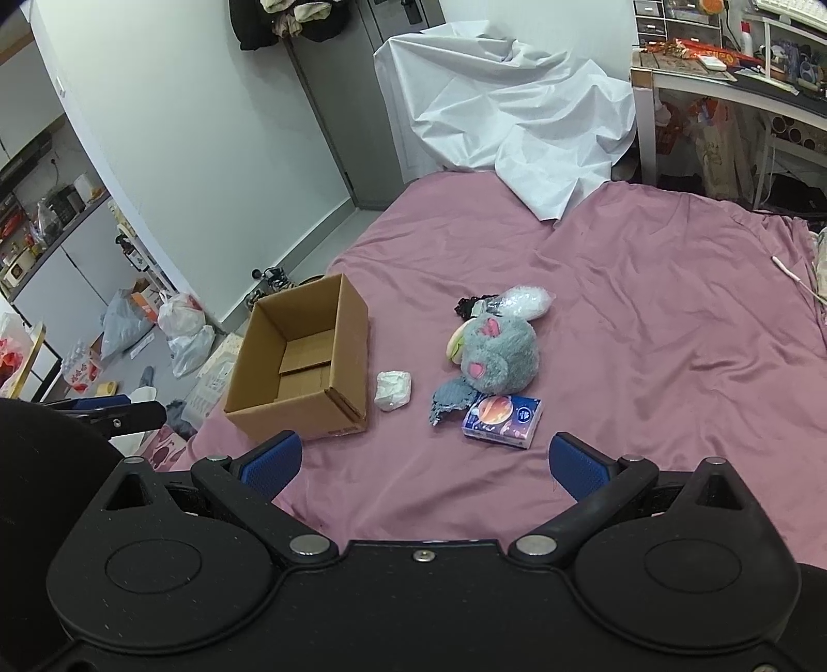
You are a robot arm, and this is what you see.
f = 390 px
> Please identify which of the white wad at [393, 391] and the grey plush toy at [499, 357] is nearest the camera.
Pretty sure it's the grey plush toy.
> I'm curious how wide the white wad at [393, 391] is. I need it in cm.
That'd be about 4.4 centimeters.
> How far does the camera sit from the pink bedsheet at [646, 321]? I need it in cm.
That's 41.7 centimeters.
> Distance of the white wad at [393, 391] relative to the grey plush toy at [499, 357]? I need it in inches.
It comes to 5.6 inches.
